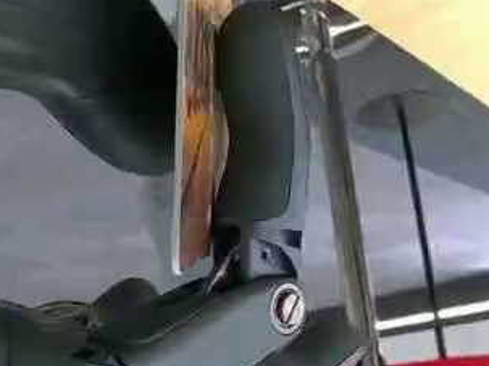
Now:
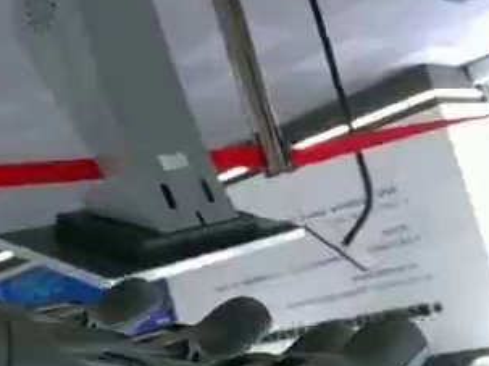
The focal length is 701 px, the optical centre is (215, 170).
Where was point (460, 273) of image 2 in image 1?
out of view
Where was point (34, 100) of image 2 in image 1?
[115, 242]
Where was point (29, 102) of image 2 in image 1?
[110, 243]
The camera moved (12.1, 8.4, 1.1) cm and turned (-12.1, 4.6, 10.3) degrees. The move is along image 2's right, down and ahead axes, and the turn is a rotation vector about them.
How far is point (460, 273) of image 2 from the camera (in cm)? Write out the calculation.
Same point in image 1: out of view, so can't triangulate
Depth by eye ≈ 513.0 cm
